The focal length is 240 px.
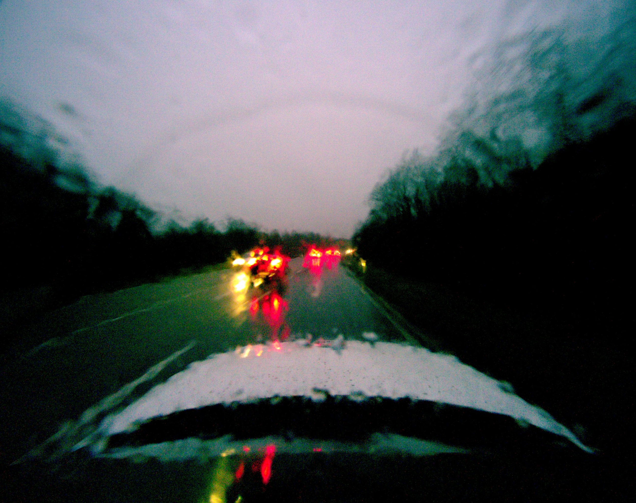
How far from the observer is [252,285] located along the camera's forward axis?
11.4 meters

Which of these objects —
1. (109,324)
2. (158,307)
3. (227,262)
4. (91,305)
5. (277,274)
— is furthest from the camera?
(227,262)

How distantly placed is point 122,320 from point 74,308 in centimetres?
274

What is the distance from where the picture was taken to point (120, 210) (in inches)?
1244

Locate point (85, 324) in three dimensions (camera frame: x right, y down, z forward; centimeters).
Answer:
(-503, 155, 505)

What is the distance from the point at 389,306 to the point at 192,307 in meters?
5.59

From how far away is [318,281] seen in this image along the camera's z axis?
1222 centimetres

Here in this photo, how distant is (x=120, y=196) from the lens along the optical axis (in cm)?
3096

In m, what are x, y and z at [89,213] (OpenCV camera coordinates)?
(-24.96, -3.92, 25.53)

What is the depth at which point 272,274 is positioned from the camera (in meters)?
11.5

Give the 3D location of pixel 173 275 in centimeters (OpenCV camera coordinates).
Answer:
(-1071, 180, 1707)

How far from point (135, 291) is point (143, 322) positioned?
6174 millimetres

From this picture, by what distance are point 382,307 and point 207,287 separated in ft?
26.0

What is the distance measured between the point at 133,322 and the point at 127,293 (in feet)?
16.7

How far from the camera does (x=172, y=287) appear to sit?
1094 centimetres

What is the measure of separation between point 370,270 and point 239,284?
30.5 ft

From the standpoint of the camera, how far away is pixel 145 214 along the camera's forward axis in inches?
1303

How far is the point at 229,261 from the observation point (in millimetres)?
35007

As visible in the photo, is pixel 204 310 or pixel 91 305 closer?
pixel 204 310

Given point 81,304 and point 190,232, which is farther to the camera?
point 190,232

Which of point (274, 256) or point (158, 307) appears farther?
point (274, 256)

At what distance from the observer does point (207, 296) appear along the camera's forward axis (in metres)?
8.76

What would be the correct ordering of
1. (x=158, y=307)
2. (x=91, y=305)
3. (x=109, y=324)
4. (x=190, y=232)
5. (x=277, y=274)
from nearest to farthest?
(x=109, y=324)
(x=158, y=307)
(x=91, y=305)
(x=277, y=274)
(x=190, y=232)
